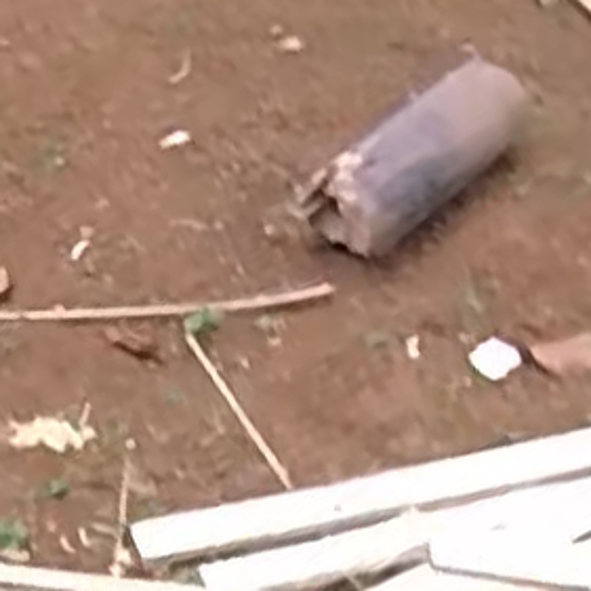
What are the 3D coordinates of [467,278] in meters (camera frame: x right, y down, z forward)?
(0.176, -0.018, 1.377)

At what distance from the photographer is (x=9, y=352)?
1232mm

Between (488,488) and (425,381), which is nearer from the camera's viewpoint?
(488,488)

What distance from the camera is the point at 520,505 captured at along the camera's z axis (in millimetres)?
1095

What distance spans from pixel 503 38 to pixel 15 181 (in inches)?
27.53

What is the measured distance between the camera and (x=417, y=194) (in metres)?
1.390

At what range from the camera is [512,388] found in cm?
127.0

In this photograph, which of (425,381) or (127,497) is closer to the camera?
(127,497)

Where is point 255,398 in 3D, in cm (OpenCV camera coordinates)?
(-3.7, 9.4, 122.6)

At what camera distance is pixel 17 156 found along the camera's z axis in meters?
1.506

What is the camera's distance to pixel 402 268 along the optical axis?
1372 millimetres

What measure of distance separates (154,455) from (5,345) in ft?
0.665

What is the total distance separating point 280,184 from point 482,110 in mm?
236

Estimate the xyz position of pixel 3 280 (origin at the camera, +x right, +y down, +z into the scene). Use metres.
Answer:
(-0.291, -0.015, 1.313)

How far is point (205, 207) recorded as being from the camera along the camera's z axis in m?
1.432

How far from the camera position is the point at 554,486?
1.109 metres

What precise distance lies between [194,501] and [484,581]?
242mm

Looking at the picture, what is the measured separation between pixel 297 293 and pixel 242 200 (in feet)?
0.517

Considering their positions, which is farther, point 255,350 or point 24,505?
point 255,350

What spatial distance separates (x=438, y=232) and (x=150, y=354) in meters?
0.353

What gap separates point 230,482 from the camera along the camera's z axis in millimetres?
1118
